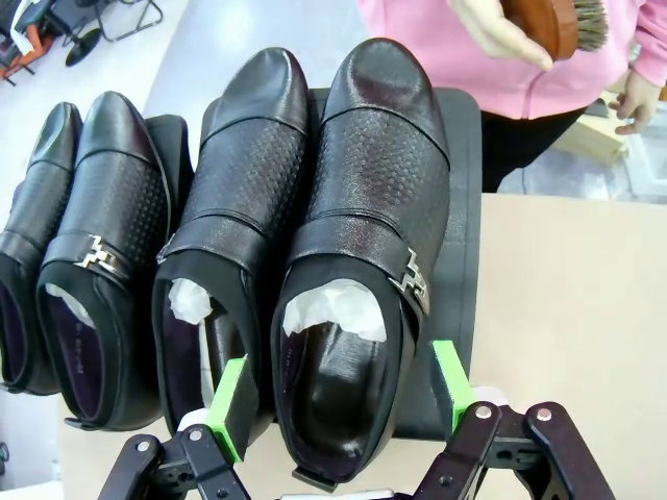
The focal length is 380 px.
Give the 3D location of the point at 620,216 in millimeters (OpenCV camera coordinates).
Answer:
(296, -41, 311)

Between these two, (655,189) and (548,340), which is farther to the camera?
(655,189)

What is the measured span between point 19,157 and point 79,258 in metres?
2.695

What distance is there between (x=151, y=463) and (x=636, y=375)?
399 millimetres

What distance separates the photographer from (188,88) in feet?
5.345

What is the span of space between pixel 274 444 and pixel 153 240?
21.8 centimetres

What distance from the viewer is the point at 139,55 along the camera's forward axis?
5.939ft

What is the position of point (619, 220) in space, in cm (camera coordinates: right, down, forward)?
(29.3, -3.7, 31.0)

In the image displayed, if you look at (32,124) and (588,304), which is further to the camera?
(32,124)

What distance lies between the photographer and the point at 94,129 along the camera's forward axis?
0.254 meters

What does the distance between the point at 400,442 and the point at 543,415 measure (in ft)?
0.829

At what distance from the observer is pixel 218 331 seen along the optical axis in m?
0.229

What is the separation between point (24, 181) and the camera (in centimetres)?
26.3

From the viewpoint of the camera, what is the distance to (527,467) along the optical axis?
0.085m

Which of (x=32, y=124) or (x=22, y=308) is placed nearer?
(x=22, y=308)

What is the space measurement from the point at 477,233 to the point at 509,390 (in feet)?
0.516

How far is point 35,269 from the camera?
0.236 m

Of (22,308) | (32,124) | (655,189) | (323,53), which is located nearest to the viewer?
(22,308)

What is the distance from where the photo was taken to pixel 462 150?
0.797 feet

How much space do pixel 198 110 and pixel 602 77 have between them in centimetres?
161.6

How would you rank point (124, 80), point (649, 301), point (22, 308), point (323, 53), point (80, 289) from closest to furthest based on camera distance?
point (80, 289), point (22, 308), point (649, 301), point (323, 53), point (124, 80)

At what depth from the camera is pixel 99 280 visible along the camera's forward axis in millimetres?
209

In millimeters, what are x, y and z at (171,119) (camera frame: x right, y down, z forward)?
(-137, -115, 282)
